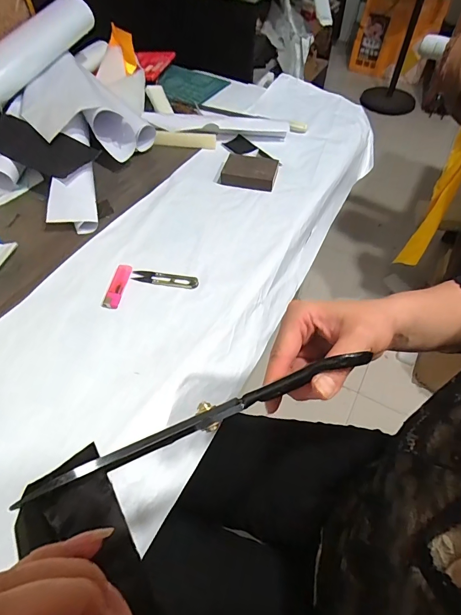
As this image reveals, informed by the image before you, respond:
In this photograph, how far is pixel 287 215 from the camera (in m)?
0.645

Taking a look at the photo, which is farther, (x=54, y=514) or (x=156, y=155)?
(x=156, y=155)

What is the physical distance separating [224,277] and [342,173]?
0.375 m

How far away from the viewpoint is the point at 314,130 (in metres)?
0.799

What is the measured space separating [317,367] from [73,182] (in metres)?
0.561

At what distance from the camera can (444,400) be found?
0.304m

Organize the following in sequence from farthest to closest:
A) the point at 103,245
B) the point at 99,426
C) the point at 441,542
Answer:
the point at 103,245 > the point at 99,426 > the point at 441,542

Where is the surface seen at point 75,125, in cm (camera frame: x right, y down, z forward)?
(-28.5, -33.5, 67.5)

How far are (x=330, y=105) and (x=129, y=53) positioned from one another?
20.39 inches

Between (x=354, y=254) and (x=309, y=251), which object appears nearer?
(x=309, y=251)

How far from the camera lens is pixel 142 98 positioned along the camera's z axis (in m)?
0.846

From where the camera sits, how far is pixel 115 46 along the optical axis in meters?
0.929

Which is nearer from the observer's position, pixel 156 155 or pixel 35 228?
pixel 35 228

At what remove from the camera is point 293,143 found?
0.773 meters

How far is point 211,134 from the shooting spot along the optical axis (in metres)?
0.771

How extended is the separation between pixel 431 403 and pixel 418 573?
131mm

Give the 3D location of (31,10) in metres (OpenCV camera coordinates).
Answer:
(-0.427, -0.636, 0.790)

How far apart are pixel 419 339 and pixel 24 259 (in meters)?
0.566

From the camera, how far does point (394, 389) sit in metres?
0.581

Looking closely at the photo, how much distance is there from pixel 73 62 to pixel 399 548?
973 millimetres

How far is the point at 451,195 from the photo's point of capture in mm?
933

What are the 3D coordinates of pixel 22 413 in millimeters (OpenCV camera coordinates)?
(-247, 126, 434)

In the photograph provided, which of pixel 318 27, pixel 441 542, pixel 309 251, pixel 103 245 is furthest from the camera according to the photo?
pixel 318 27
